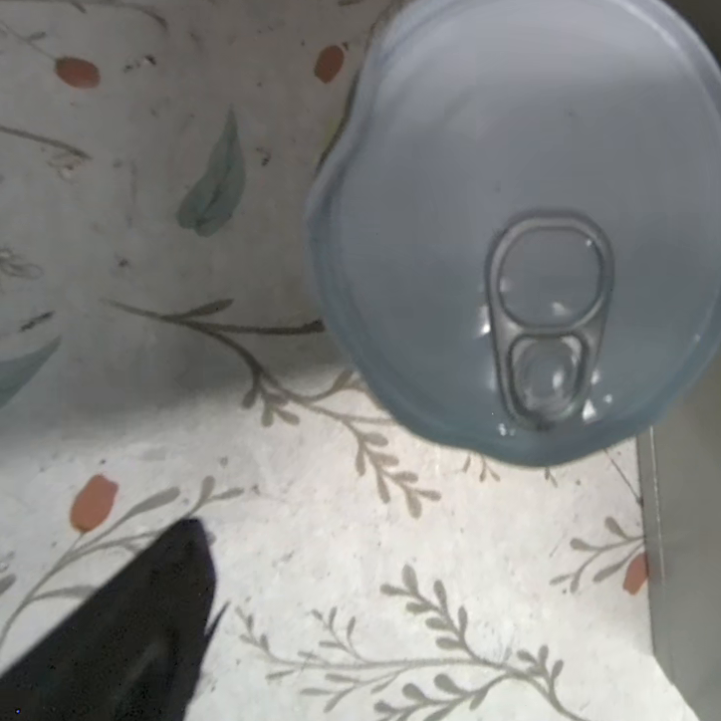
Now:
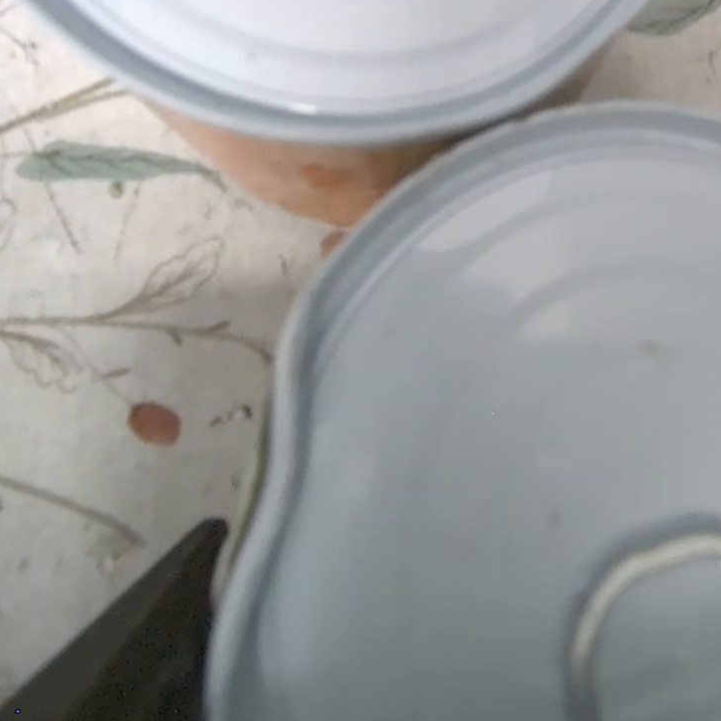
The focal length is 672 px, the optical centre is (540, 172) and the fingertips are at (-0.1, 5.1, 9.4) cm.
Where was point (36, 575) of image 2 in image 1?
[11, 184]
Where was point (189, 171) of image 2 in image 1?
out of view
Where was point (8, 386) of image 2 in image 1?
out of view
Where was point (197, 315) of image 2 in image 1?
out of view
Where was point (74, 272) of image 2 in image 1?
out of view
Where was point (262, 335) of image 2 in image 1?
[150, 2]
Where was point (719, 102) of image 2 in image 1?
out of view
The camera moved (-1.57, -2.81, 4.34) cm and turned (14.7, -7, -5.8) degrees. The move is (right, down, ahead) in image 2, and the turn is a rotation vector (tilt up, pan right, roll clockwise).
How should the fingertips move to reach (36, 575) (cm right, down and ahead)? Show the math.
Match in image 1: (11, 184)
Lens distortion: small, but non-square pixels can throw off triangulation
Depth by eye ≈ 10.0 cm
Right of the camera ≈ -7.5 cm
Down from the camera ≈ 5.6 cm
From the fingertips = (right, down, depth) - fingertips = (-7.5, 5.6, 10.0) - (-0.1, 5.1, 9.4) = (-7.4, 0.5, 0.6) cm
Would closing now pinch that exact spot? no
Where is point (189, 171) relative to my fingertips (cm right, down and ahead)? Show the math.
Match in image 1: out of view, so can't triangulate
Depth by eye ≈ 11.4 cm
Right of the camera = (x - centre x) × depth / focal length = (189 - 540) × 11.4 / 672 = -6.0 cm
Down from the camera = (y - centre y) × depth / focal length = (171 - 172) × 11.4 / 672 = 0.0 cm
From the fingertips = (right, down, depth) - fingertips = (-6.0, 0.0, 11.4) - (-0.1, 5.1, 9.4) = (-5.9, -5.1, 2.0) cm
Would closing now pinch that exact spot? no
